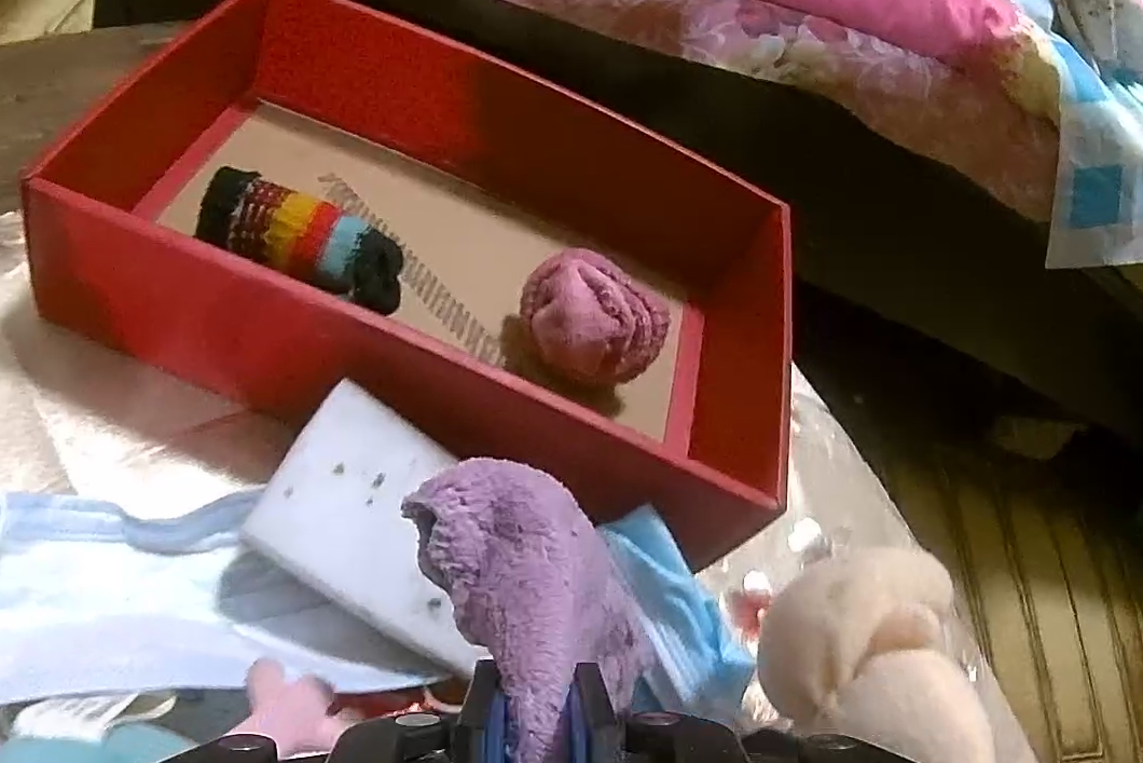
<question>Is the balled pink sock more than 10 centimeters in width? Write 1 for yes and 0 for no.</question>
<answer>0</answer>
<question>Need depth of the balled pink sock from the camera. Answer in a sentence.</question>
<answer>The distance between the lens and the balled pink sock is 31 centimeters.</answer>
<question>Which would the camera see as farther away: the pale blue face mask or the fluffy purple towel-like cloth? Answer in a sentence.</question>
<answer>In terms of distance to the camera, between the pale blue face mask and the fluffy purple towel-like cloth the larger belongs to the pale blue face mask.</answer>
